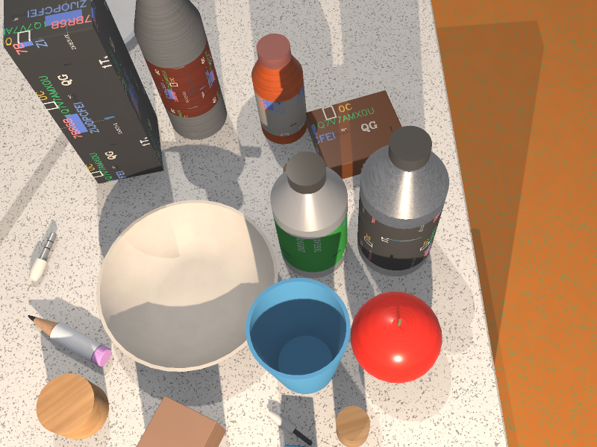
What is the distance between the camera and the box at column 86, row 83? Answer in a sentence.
From where the picture was taken, the box at column 86, row 83 is about 52.9 cm away.

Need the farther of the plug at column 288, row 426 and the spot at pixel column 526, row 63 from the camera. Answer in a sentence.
Between the plug at column 288, row 426 and the spot at pixel column 526, row 63, the greater distance from the camera belongs to the spot at pixel column 526, row 63.

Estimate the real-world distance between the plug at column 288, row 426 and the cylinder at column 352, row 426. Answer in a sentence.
A string stretched from the plug at column 288, row 426 to the cylinder at column 352, row 426 would measure 6.2 cm.

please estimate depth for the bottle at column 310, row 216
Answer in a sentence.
The bottle at column 310, row 216 lies at roughly 50.5 cm from the camera.

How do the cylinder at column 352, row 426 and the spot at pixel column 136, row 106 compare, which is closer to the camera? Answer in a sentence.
Of the cylinder at column 352, row 426 and the spot at pixel column 136, row 106, the camera is closer to the cylinder at column 352, row 426.

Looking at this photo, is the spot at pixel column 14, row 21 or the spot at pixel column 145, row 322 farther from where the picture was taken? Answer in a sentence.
Ranking the spot at pixel column 14, row 21 and the spot at pixel column 145, row 322 by depth, the farther comes out as the spot at pixel column 145, row 322.

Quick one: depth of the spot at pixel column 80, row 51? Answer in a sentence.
The depth at the spot at pixel column 80, row 51 is 49.7 cm.

